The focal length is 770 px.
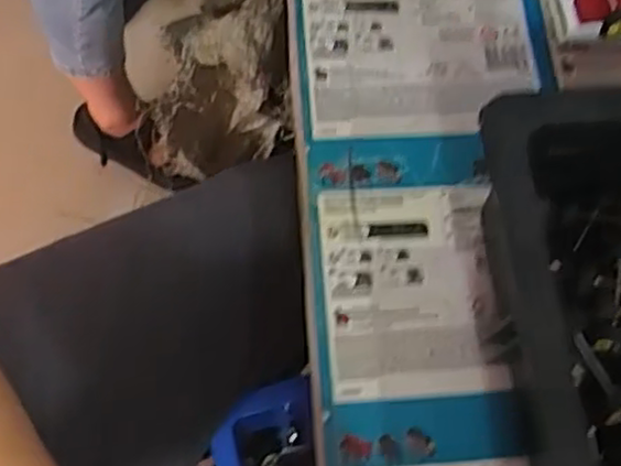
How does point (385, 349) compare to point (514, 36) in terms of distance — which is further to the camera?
point (514, 36)

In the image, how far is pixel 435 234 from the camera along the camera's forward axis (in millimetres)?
408

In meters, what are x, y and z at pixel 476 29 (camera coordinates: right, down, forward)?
(0.099, -0.121, 0.450)

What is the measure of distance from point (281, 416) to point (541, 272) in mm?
315

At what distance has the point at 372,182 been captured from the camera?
0.415m

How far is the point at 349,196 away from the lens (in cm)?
41.1

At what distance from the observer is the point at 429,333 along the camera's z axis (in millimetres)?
389

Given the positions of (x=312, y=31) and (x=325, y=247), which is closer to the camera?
(x=325, y=247)

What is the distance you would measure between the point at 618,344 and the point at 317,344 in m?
0.142

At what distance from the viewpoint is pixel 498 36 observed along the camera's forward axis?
0.449m

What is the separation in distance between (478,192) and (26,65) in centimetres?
96.3

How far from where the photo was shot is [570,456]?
1.138ft

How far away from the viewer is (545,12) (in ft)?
1.525

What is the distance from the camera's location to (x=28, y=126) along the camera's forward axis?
3.904ft

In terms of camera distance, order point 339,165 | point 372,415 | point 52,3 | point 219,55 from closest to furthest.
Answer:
point 372,415 → point 339,165 → point 52,3 → point 219,55

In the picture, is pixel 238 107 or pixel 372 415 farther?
pixel 238 107

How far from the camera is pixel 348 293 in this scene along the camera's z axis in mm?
395

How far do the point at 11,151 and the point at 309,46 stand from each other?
2.911ft

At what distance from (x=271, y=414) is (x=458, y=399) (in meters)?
0.287

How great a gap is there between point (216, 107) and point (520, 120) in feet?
2.702

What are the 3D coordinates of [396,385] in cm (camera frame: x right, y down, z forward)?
(4.2, 7.4, 38.0)

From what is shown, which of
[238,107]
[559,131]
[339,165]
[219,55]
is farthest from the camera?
[238,107]

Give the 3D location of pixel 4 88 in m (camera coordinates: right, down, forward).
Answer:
(-0.475, -0.225, 1.199)
